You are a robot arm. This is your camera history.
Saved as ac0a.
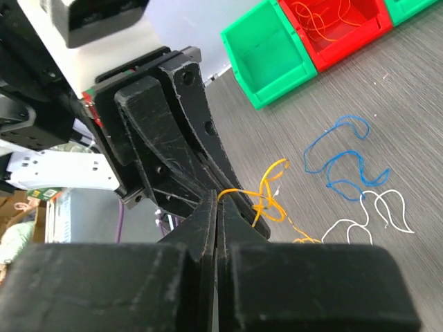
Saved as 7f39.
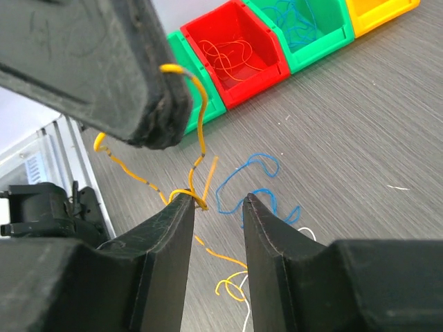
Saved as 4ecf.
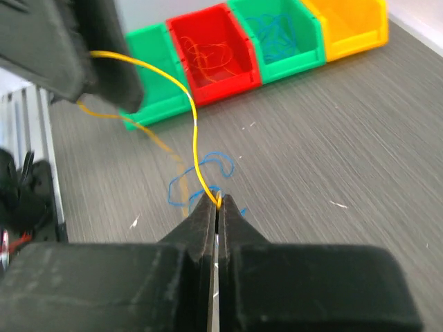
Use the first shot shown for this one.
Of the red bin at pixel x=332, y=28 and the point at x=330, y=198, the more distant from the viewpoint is the red bin at pixel x=332, y=28.
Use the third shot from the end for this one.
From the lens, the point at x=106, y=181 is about 408 millimeters away.
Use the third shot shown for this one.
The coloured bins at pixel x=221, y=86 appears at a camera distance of 454 millimeters.
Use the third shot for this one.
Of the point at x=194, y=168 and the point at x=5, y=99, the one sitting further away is the point at x=5, y=99.
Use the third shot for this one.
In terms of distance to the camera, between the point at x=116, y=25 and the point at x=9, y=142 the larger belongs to the point at x=9, y=142.
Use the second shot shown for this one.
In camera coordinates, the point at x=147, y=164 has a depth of 471 millimeters.
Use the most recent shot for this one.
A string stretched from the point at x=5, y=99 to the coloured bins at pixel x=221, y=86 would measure 463 millimeters.
